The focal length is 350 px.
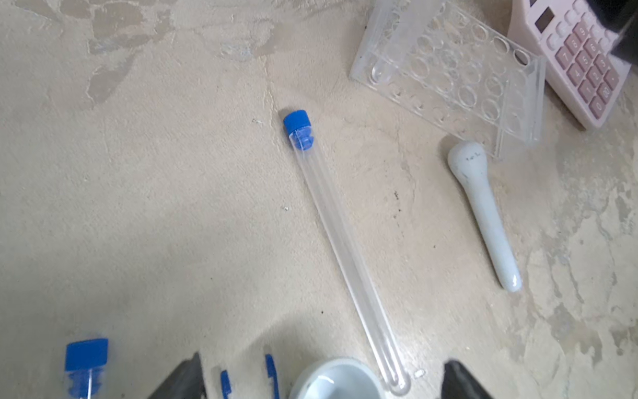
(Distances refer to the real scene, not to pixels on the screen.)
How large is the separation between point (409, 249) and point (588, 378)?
0.504 feet

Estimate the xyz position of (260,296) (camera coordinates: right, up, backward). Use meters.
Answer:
(-0.032, -0.048, -0.192)

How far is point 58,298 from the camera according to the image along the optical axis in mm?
165

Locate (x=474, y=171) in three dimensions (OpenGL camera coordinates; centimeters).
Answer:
(10.4, 1.8, -23.5)

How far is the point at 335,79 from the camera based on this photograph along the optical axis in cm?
24.2

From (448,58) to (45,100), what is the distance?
10.70 inches

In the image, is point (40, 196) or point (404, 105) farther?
point (404, 105)

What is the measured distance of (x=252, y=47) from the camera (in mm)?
227

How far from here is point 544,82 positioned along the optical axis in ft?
0.946

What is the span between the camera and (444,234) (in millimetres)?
238

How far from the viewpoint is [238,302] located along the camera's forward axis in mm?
188

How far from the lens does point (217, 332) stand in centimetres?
18.2

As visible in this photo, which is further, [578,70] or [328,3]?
[578,70]

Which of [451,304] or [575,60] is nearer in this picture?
[451,304]

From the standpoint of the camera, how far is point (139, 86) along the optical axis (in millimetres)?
199

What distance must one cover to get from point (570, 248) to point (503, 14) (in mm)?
202

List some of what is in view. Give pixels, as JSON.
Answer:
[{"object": "clear plastic rack", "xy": [452, 73]}]

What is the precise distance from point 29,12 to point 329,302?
0.224 m
